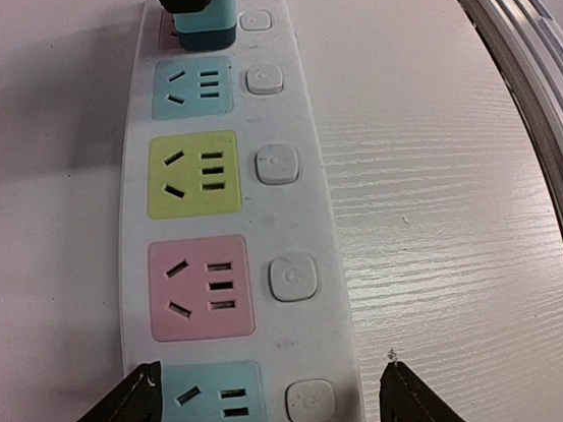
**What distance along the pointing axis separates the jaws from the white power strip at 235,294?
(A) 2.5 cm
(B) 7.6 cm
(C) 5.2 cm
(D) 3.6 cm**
A

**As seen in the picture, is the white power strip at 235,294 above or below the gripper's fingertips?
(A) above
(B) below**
A

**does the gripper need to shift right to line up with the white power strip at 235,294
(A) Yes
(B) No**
B

